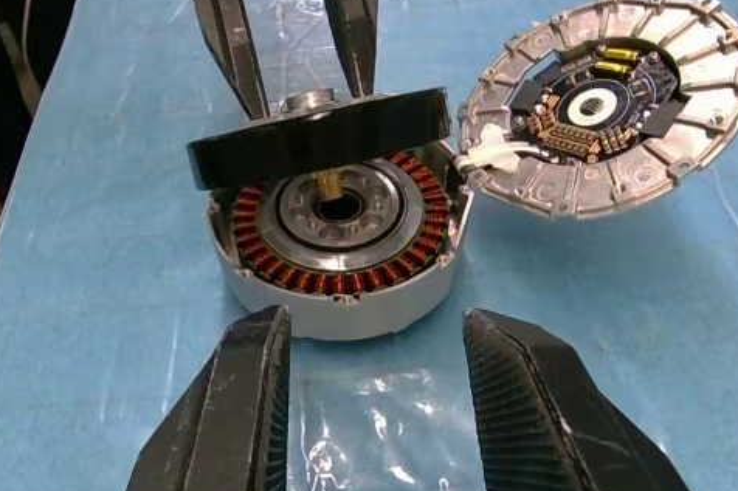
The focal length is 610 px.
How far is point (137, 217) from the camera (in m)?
0.270
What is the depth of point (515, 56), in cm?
22.4
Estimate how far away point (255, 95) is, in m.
0.187
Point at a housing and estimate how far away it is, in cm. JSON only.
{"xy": [337, 254], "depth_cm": 20.1}
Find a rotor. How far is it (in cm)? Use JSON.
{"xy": [321, 143], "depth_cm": 14.8}
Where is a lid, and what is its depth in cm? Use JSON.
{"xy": [613, 99], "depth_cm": 19.8}
